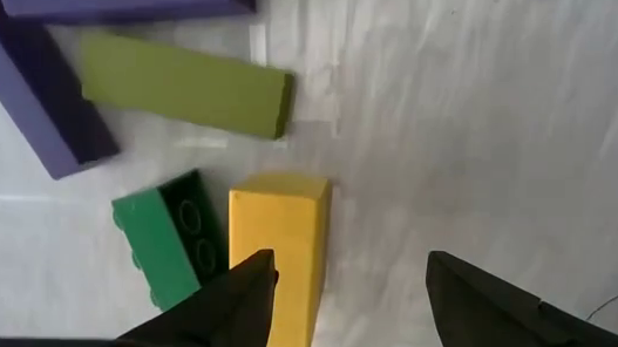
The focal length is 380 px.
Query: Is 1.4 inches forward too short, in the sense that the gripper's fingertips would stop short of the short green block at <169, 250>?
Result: no
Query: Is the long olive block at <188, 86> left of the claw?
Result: yes
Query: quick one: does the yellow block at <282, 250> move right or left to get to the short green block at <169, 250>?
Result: left
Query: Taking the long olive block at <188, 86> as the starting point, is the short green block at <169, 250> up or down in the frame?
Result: down
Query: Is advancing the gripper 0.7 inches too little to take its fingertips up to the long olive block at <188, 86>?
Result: yes
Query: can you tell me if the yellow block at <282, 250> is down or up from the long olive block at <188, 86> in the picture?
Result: down
